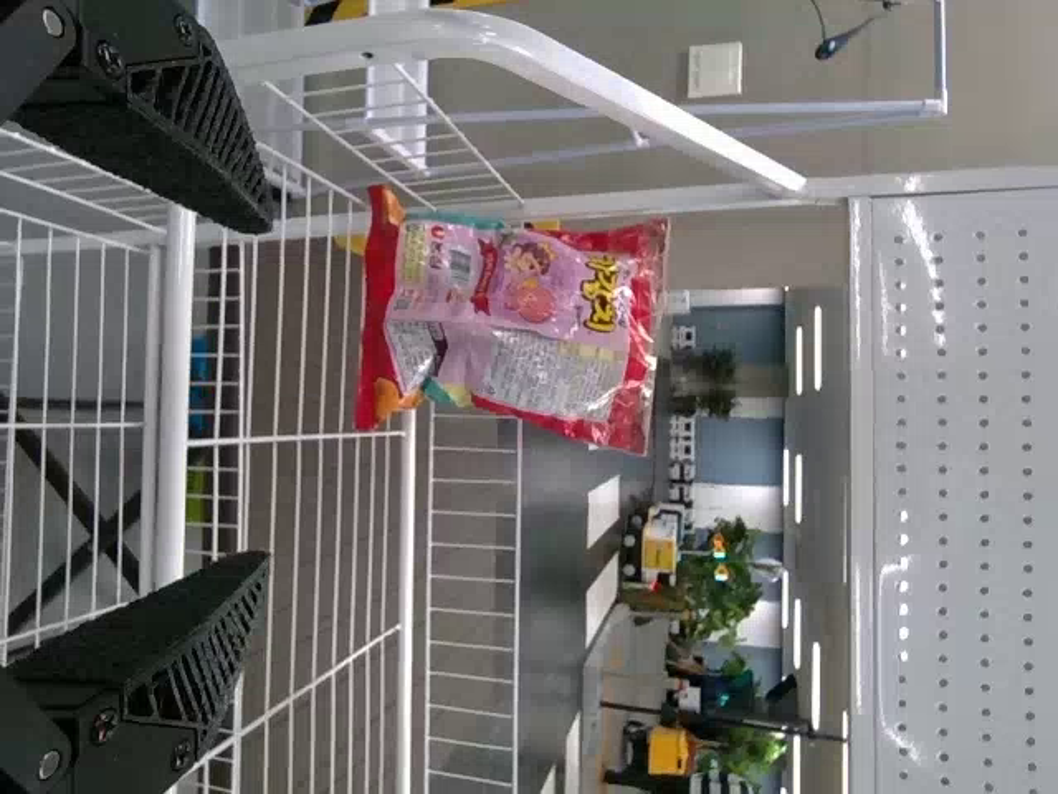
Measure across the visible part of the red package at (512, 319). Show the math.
Real size ≈ 21.0 cm
Opposite edges: (366, 307), (654, 332)
Size in pixels = √((654 − 366)² + (332 − 307)²) = 289 px
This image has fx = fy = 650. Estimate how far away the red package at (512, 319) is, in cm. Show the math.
Distance = focal length × real size / size in pixels = 650 × 21.0 / 289 = 47.2 cm
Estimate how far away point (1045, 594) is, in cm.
42.3
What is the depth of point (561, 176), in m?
1.591
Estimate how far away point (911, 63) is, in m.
1.348
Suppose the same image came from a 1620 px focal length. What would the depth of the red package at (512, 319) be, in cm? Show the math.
Distance = focal length × real size / size in pixels = 1620 × 21.0 / 289 = 117.7 cm
